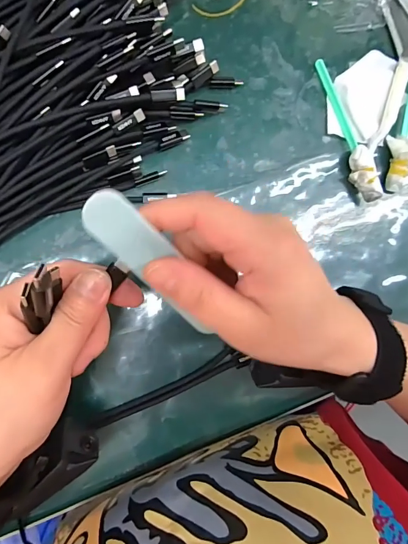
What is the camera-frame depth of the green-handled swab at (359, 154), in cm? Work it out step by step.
Edges: (323, 60), (365, 201)
Actual span parallel to the image plane ≈ 11.7 cm
Apparent span = √((365 − 323)² + (201 − 60)²) = 147 px
Focal length ≈ 360 px
Depth = focal length × actual span / apparent span = 360 × 11.7 / 147 = 28.7 cm
